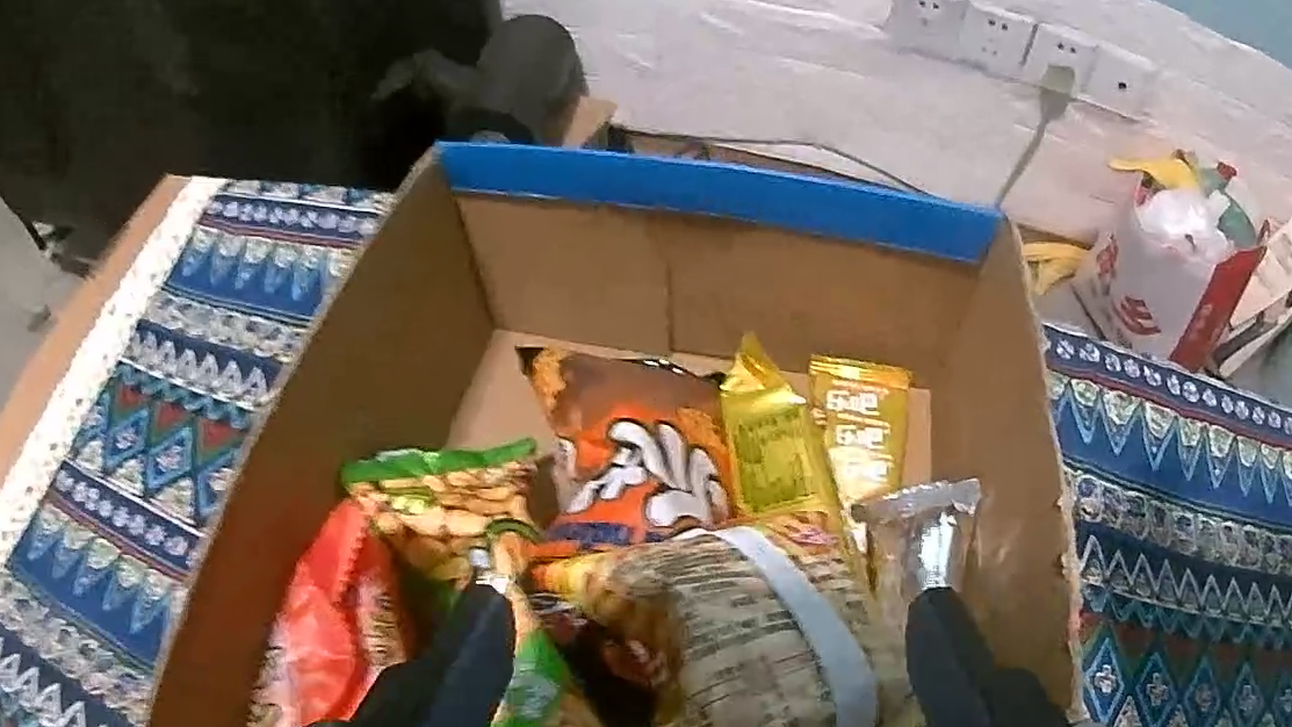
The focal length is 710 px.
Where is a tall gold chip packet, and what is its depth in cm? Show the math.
Location: (778, 456)
Edge pixels: (730, 451), (814, 425)
Size in the image = √((814 - 730)² + (451 - 425)²) = 88 px
Real size ≈ 3.0 cm
Depth = focal length × real size / size in the image = 710 × 3.0 / 88 = 24.2 cm
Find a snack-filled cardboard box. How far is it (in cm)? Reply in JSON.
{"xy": [500, 246], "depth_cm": 29.6}
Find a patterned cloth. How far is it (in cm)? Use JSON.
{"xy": [1229, 640], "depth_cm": 27.3}
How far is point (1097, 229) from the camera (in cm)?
87.2
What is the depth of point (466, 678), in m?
0.09
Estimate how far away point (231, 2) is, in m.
0.41
